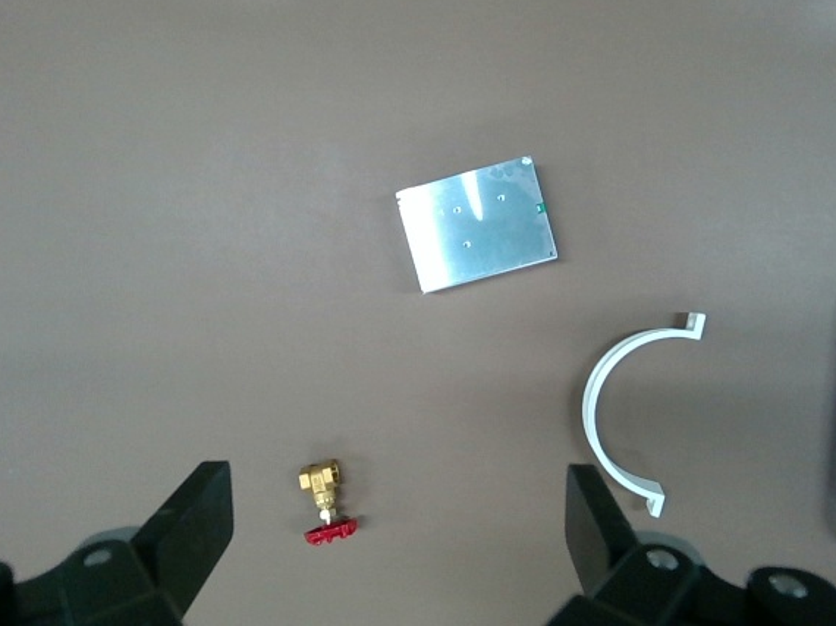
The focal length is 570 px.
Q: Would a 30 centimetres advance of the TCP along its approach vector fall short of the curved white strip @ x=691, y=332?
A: yes
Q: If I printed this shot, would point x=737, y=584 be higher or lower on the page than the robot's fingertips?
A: lower
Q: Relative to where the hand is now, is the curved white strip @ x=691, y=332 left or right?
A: right
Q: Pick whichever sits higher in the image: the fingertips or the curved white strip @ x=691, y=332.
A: the curved white strip @ x=691, y=332
